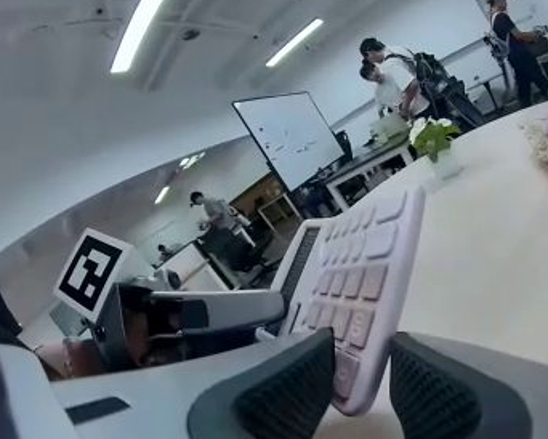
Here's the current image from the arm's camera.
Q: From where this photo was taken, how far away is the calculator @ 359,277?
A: 13.0 centimetres
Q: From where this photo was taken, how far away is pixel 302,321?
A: 16.4 centimetres
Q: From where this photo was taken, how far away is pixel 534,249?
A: 15.0 centimetres
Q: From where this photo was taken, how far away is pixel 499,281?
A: 16.3 centimetres
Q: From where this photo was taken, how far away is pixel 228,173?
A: 645.5 centimetres
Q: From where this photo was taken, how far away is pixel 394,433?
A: 13.1 centimetres
